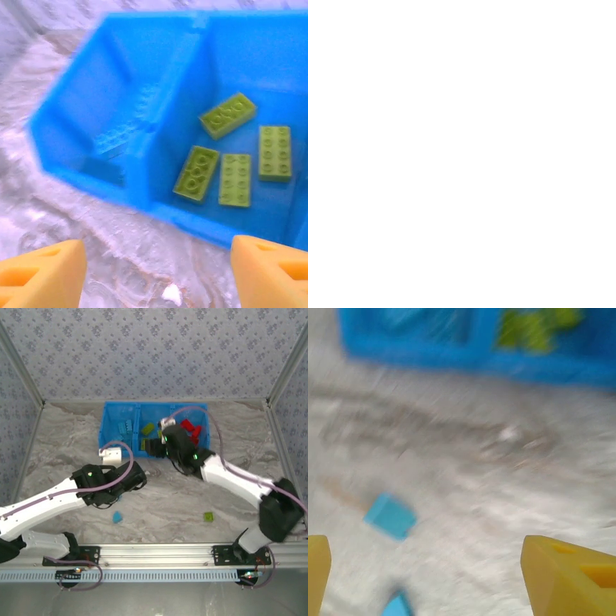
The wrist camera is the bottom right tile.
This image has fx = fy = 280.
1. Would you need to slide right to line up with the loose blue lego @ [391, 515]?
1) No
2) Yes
1
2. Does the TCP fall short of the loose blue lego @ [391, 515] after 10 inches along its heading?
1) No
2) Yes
1
